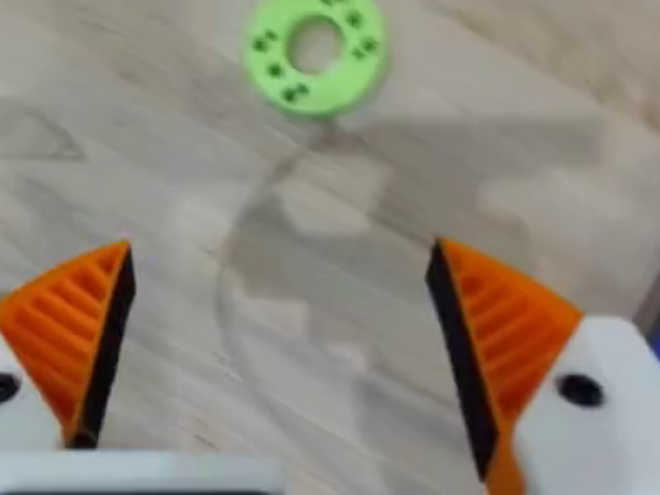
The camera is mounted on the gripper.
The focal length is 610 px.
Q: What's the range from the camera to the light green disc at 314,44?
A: 397 mm
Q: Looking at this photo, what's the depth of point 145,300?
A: 426 mm
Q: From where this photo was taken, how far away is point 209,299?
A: 425 mm
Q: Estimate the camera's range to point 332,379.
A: 433 mm
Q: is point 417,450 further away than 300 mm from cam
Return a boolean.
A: true
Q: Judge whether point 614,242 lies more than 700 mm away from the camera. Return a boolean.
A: false
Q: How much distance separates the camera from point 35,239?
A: 420 mm
